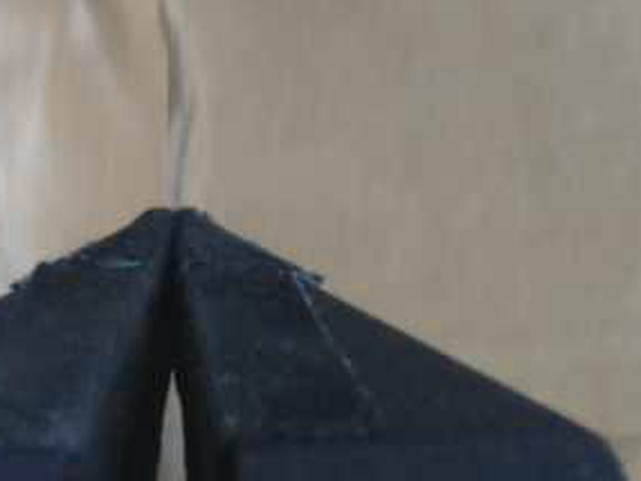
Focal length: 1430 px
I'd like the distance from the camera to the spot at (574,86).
17.2 centimetres.
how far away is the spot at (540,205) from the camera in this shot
16.3 centimetres.
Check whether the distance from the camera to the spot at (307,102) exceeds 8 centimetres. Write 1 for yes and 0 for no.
1
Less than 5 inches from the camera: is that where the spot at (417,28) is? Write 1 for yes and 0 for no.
0
